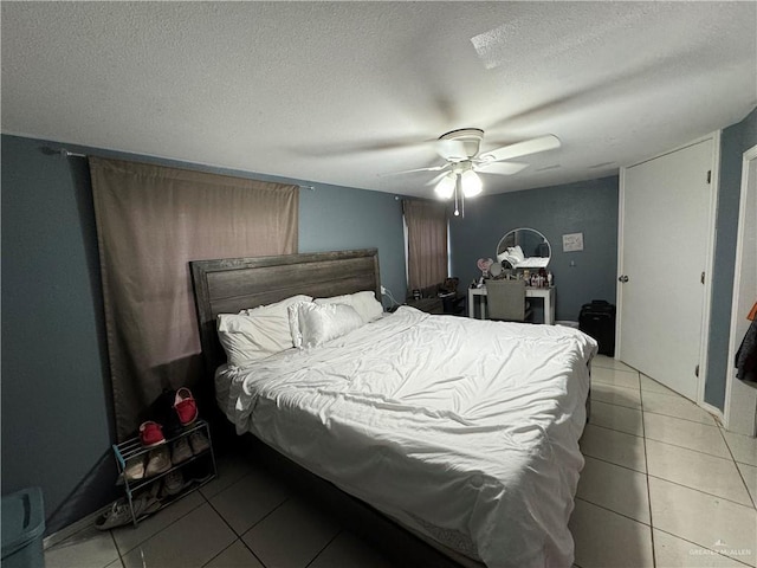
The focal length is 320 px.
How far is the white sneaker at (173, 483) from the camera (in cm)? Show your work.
Edges: (173, 470), (173, 496)
Real span parallel to the image plane ≈ 16.9 cm
Apparent span = 496 − 470 = 26 px
Depth = focal length × real span ÷ apparent span = 320 × 16.9 ÷ 26 = 208.0 cm
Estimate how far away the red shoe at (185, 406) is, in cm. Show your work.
Edges: (177, 389), (192, 422)
Real span parallel to the image plane ≈ 23.4 cm
Apparent span = √((192 − 177)² + (422 − 389)²) = 36 px
Depth = focal length × real span ÷ apparent span = 320 × 23.4 ÷ 36 = 208.0 cm
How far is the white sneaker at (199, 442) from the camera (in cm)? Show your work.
Edges: (195, 430), (202, 452)
Real span parallel to the image plane ≈ 15.6 cm
Apparent span = √((202 − 195)² + (452 − 430)²) = 23 px
Depth = focal length × real span ÷ apparent span = 320 × 15.6 ÷ 23 = 217.0 cm
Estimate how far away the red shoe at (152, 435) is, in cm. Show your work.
Edges: (150, 420), (150, 446)
Real span parallel to the image plane ≈ 16.0 cm
Apparent span = 446 − 420 = 26 px
Depth = focal length × real span ÷ apparent span = 320 × 16.0 ÷ 26 = 196.9 cm
